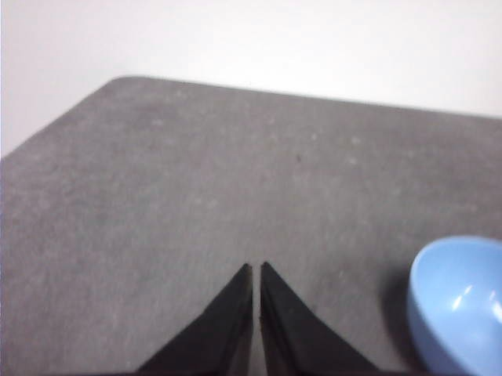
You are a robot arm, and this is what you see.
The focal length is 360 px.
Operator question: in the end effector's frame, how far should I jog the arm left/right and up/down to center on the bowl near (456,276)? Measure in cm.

Move the gripper 15.6 cm to the right and 9.3 cm down.

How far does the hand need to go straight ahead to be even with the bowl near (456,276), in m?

Around 0.135 m to go.

